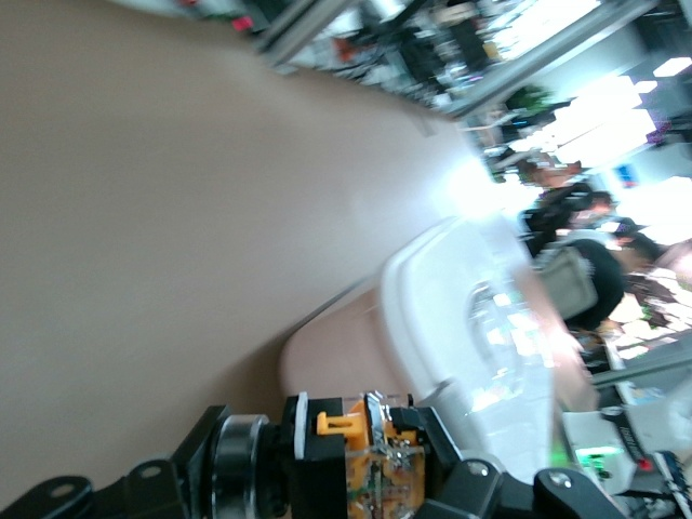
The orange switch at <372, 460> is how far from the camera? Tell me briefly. I'd estimate 0.122 m.
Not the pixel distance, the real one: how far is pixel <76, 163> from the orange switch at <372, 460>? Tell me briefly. ~0.308 m
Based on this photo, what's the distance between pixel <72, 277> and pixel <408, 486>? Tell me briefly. Close to 0.255 m.
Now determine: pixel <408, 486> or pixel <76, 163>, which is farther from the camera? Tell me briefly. Probably pixel <76, 163>.
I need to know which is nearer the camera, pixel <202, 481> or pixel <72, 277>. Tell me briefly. Pixel <202, 481> is the nearer one.
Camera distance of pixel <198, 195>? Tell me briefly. It's roughly 0.392 m from the lens.
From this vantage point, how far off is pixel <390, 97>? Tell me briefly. 1.074 m.
